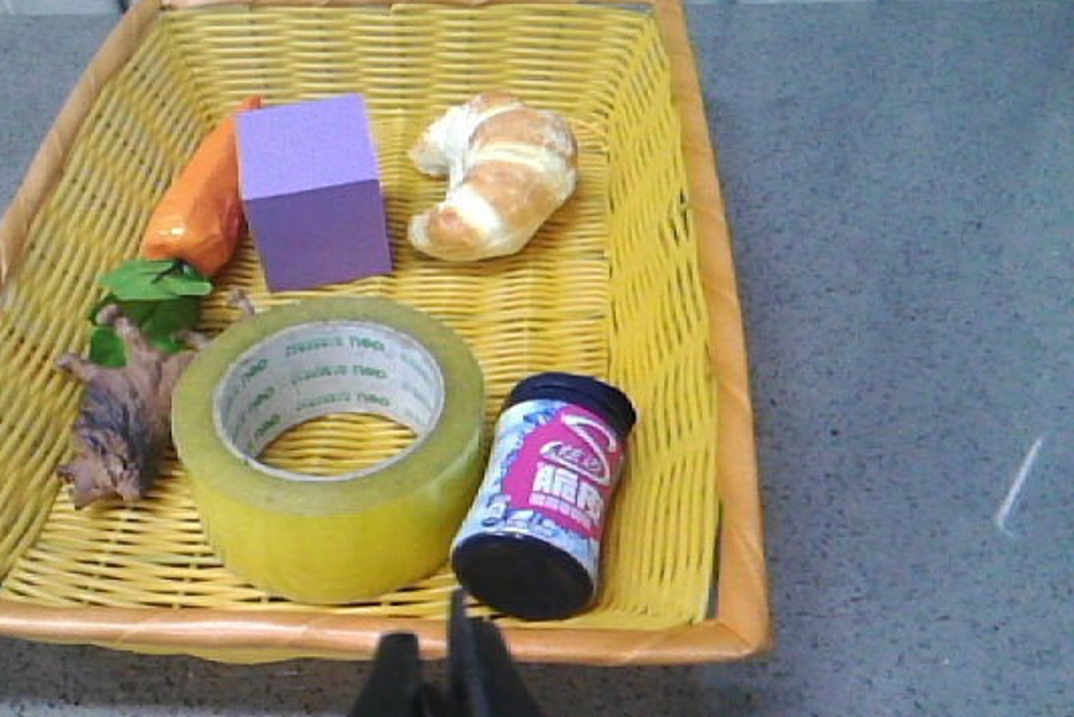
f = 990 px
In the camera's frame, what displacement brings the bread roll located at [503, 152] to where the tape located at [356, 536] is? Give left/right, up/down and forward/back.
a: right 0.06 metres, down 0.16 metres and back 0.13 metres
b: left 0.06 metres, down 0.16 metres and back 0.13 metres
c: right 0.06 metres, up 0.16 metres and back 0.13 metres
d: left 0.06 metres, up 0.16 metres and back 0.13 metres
b
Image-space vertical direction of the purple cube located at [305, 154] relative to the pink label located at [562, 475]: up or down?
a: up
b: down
a
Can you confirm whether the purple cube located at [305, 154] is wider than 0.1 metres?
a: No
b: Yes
a
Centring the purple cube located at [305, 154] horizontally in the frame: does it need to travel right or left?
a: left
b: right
b
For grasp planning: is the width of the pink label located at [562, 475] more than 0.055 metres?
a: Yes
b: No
b
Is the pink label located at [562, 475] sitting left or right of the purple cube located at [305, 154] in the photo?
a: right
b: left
a
